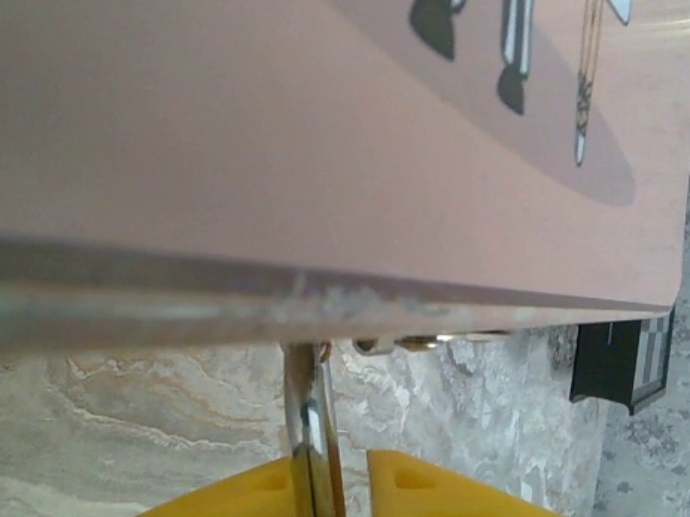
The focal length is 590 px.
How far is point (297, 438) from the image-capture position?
7.1 cm

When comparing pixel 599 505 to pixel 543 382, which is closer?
pixel 543 382

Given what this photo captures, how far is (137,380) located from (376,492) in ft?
0.227

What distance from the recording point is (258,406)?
0.155m

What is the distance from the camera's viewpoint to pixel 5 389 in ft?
0.328

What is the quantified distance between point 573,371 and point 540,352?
8.9 cm

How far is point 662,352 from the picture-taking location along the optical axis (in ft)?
1.688

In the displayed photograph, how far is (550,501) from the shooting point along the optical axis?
1.362 ft

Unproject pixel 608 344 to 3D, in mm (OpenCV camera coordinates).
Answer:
(187, 61, 418)

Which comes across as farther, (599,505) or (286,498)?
(599,505)

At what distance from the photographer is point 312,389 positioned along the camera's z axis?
0.070 metres

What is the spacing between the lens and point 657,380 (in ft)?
1.650

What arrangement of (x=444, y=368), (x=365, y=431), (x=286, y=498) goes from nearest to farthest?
(x=286, y=498) → (x=365, y=431) → (x=444, y=368)

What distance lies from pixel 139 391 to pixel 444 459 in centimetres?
17.2

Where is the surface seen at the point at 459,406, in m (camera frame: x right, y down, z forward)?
(0.052, 0.067, 0.265)

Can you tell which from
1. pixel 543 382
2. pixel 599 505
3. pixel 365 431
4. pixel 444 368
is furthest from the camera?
pixel 599 505

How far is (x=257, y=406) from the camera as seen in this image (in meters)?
0.154

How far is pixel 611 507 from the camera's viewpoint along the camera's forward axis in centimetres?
61.8

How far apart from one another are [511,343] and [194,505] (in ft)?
0.877

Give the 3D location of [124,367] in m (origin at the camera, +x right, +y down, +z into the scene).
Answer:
(-0.046, 0.022, 0.120)

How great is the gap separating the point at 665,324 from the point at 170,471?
0.502m

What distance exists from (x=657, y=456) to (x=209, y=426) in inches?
24.00
